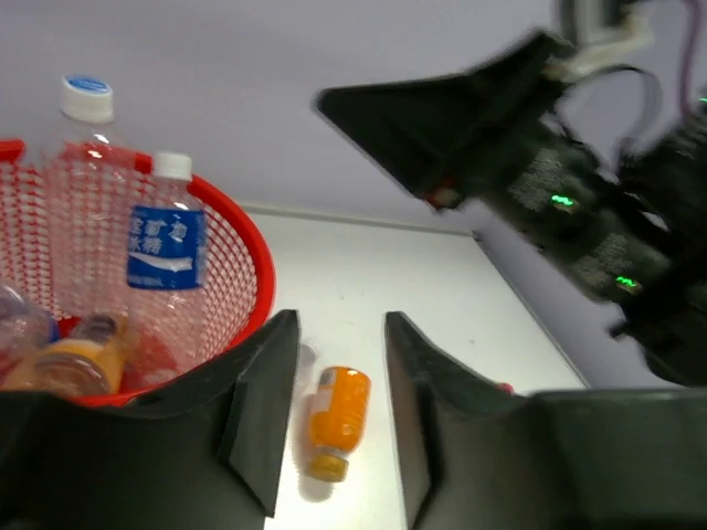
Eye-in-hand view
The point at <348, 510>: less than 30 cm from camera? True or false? False.
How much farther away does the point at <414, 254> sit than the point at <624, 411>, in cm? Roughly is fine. Approximately 86 cm.
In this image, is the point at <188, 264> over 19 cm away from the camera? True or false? True.
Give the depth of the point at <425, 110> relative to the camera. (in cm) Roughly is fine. Approximately 23 cm.
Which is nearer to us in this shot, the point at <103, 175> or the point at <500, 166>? The point at <500, 166>.
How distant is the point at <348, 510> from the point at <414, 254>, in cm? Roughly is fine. Approximately 54 cm.
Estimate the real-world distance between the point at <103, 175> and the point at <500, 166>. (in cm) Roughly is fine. Approximately 29 cm.
